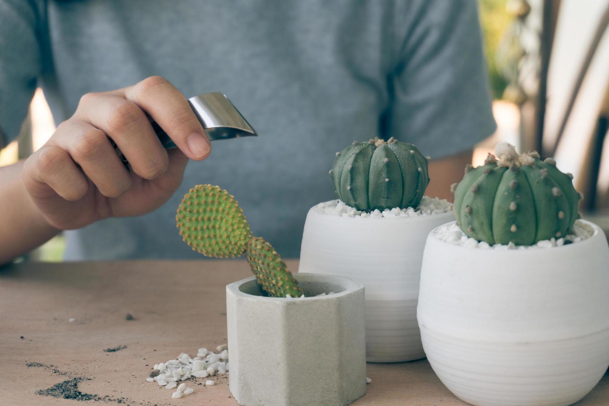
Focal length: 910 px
Question: What's the depth to the ribbed white pot located at (x=376, y=271), in inches?
Answer: The ribbed white pot located at (x=376, y=271) sits 20.1 inches from the camera.

Question: Please report the distance between the lens and the surface at (x=361, y=250). Give it in inches.
Answer: The surface at (x=361, y=250) sits 20.2 inches from the camera.

Question: What distance is the surface at (x=571, y=320) from the camera at, in inches?
Answer: The picture puts the surface at (x=571, y=320) at a depth of 17.3 inches.

Question: Which is closer to where the photo was taken from, the surface at (x=395, y=160) or the surface at (x=81, y=176)?
Answer: In this photo, of the surface at (x=395, y=160) and the surface at (x=81, y=176), the one closer to the camera is the surface at (x=395, y=160).

Question: Looking at this photo, what's the depth of the metal trowel, in inches?
Answer: Looking through the camera, the metal trowel is about 22.6 inches away.

